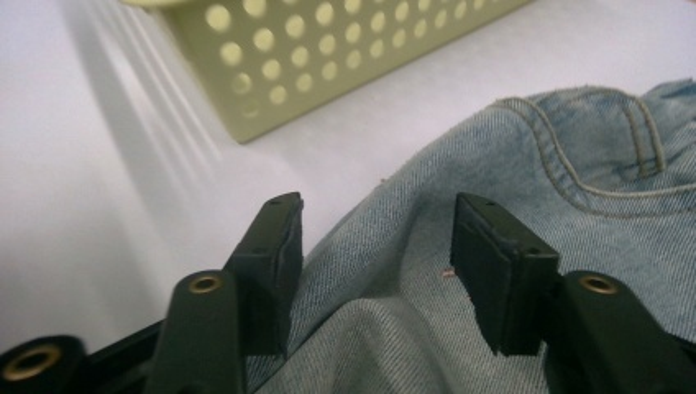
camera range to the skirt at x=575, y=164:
5.9 inches.
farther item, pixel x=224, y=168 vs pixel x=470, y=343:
Pixel x=224, y=168.
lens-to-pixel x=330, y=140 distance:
7.5 inches.
